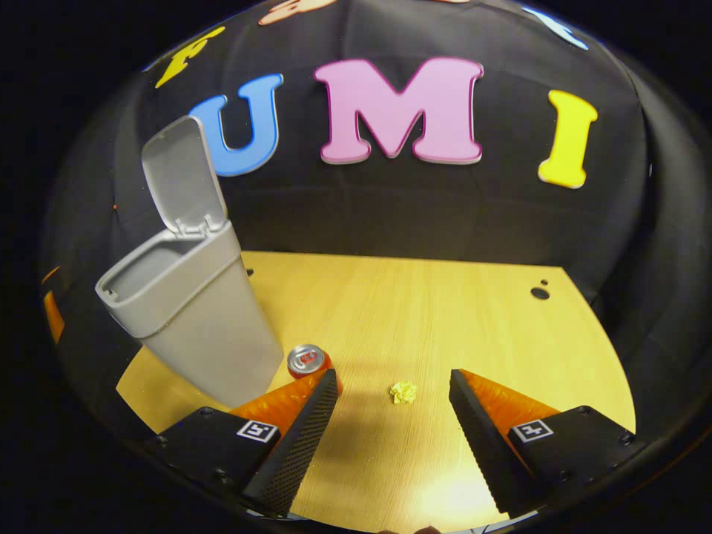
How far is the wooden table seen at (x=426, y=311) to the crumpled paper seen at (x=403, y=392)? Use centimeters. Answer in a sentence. The straight-line distance between the wooden table seen at (x=426, y=311) and the crumpled paper seen at (x=403, y=392) is 22.0 centimetres.
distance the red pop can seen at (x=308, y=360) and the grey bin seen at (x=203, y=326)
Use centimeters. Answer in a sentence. The vector from the red pop can seen at (x=308, y=360) to the grey bin seen at (x=203, y=326) has a length of 14.0 centimetres.
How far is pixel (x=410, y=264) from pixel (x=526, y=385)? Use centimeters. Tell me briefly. Going straight from pixel (x=410, y=264) to pixel (x=526, y=385) covers 46.8 centimetres.
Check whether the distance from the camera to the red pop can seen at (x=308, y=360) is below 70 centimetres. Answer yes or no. yes
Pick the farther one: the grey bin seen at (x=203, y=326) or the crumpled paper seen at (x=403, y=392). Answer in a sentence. Of the grey bin seen at (x=203, y=326) and the crumpled paper seen at (x=403, y=392), the one farther from the camera is the crumpled paper.
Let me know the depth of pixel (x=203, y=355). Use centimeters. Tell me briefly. The z-distance from the camera to pixel (x=203, y=355) is 23.0 centimetres.
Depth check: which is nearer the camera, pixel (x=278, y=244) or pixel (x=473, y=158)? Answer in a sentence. In the depth comparison of pixel (x=278, y=244) and pixel (x=473, y=158), the closer one is pixel (x=473, y=158).
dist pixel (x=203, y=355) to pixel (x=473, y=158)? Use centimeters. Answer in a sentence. The actual distance between pixel (x=203, y=355) and pixel (x=473, y=158) is close to 61.9 centimetres.
